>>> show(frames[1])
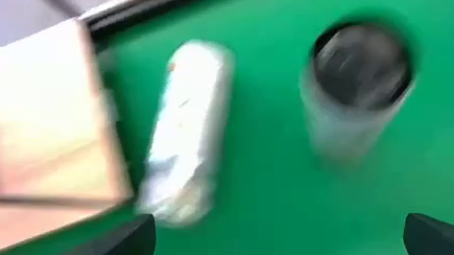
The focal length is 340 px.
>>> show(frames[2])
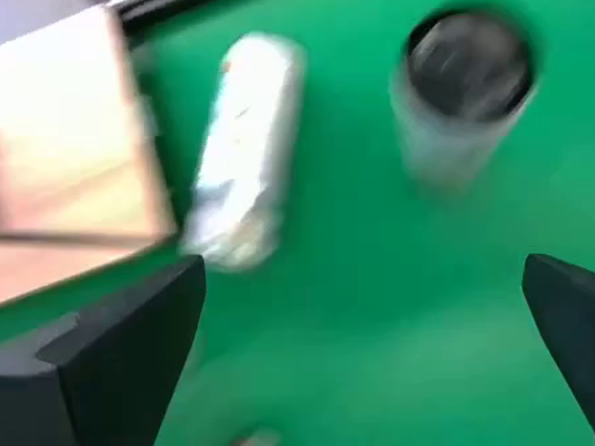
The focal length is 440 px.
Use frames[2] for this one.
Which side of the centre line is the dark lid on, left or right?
right
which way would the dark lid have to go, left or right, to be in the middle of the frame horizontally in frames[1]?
left
